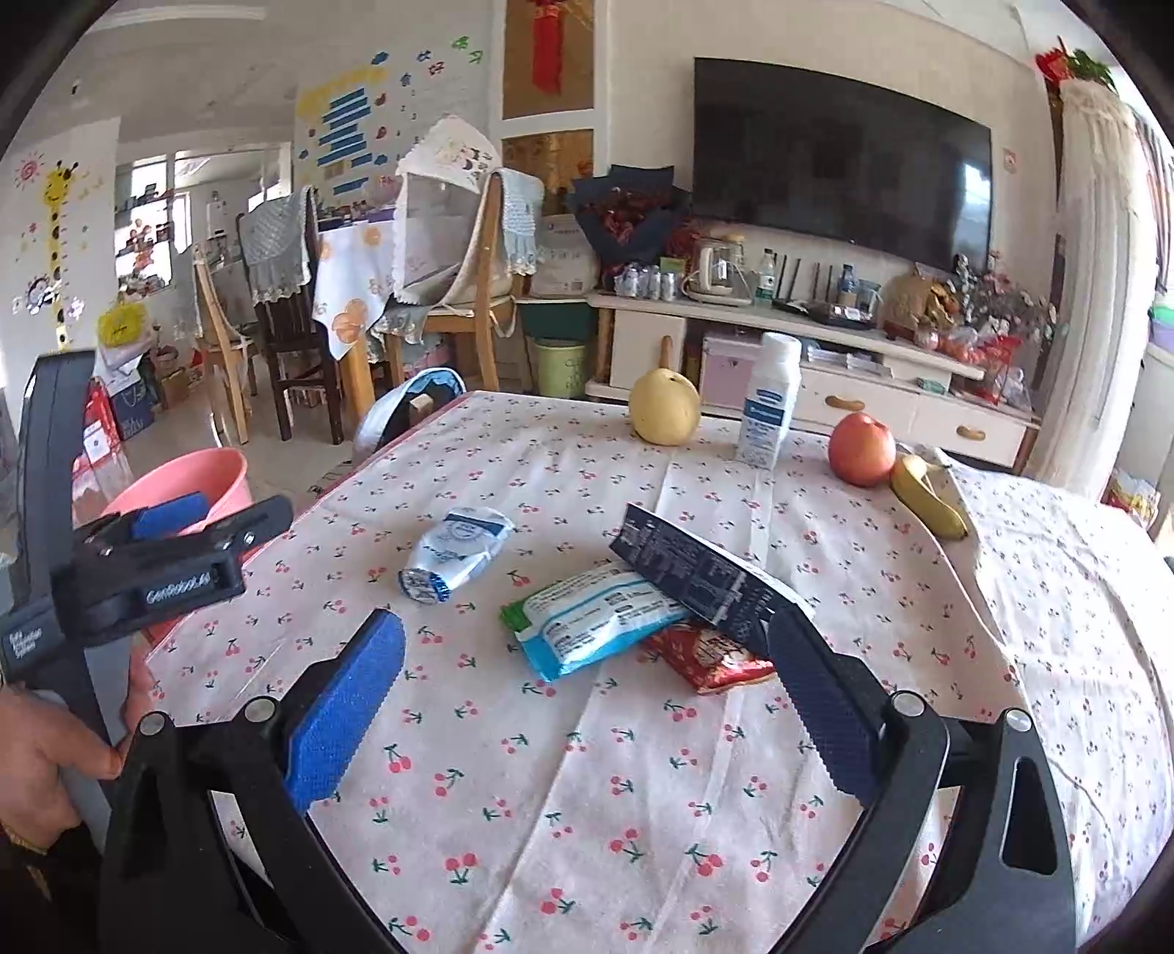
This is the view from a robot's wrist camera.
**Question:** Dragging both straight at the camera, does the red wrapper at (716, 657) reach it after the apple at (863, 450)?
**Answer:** no

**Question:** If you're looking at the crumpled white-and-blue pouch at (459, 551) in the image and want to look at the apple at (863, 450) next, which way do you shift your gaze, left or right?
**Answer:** right

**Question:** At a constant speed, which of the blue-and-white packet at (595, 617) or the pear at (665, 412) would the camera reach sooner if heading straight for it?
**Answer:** the blue-and-white packet

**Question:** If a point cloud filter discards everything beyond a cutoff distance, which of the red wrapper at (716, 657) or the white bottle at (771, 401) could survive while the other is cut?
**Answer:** the red wrapper

